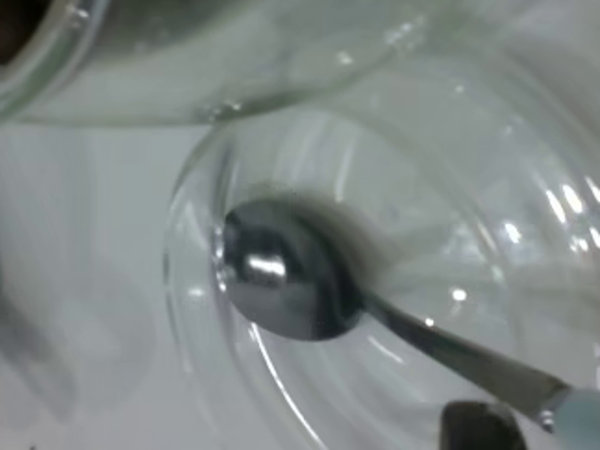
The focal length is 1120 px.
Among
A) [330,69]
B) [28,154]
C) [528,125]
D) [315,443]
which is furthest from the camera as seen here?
[28,154]

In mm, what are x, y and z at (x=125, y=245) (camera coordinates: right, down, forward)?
(-38, 4, 245)

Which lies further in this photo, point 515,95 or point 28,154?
point 28,154

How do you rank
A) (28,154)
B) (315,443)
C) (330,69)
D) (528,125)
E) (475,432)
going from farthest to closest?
(28,154) > (315,443) > (330,69) > (528,125) > (475,432)

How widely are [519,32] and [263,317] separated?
0.078m

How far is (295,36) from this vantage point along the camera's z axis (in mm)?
194

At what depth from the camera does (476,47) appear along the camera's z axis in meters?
0.171

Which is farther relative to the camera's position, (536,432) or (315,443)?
(315,443)

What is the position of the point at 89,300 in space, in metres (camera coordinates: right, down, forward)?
(-0.048, 0.017, 0.260)

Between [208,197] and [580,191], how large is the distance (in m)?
0.082

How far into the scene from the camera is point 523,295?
0.177 meters

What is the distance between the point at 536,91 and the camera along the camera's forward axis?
0.166 m

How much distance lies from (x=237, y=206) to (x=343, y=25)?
1.74 inches

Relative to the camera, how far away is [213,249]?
0.225m

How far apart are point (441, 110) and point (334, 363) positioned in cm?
5.6

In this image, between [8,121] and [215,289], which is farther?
[215,289]

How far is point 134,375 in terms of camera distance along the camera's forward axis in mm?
255

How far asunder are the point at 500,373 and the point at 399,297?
1.13 inches

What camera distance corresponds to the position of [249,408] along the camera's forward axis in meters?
0.230

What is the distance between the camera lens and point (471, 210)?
180 mm

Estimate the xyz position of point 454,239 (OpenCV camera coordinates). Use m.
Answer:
(0.025, 0.002, 0.183)

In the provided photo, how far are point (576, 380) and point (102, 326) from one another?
12.1 centimetres

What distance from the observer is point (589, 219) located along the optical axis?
16.6cm
